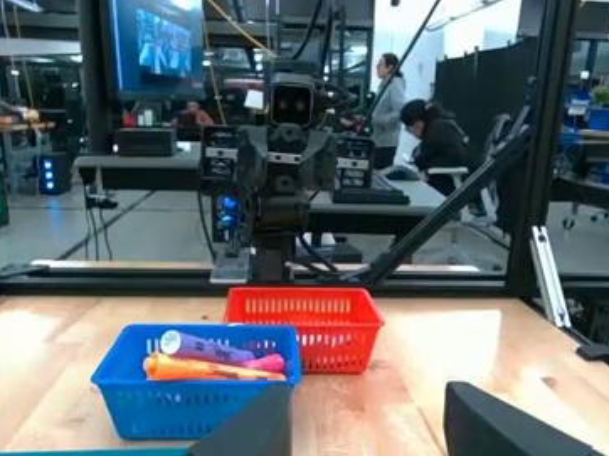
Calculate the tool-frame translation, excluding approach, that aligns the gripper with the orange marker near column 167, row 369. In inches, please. 4.7 in to the left, 5.0 in down
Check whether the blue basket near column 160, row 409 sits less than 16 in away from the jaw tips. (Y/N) Y
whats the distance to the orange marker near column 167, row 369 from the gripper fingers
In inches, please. 12.5 in
